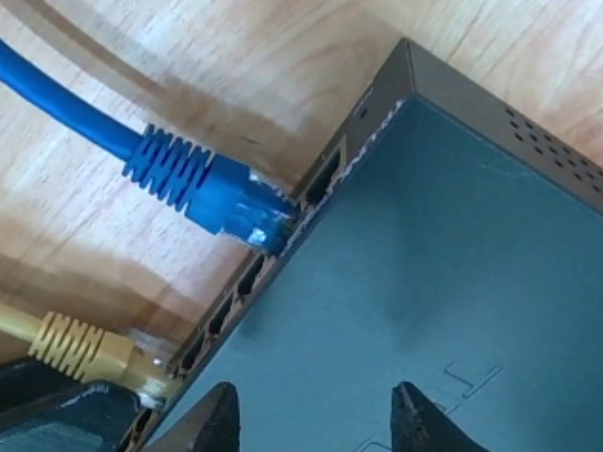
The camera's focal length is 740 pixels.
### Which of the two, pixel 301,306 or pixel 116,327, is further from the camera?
pixel 116,327

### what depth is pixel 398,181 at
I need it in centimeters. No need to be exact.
roughly 13 cm

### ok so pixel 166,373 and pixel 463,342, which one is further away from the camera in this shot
pixel 166,373

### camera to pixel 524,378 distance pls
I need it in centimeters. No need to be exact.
roughly 16 cm

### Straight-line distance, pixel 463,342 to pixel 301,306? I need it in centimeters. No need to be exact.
roughly 3 cm

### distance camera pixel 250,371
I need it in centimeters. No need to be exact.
roughly 16 cm

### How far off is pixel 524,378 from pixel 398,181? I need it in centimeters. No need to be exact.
roughly 6 cm

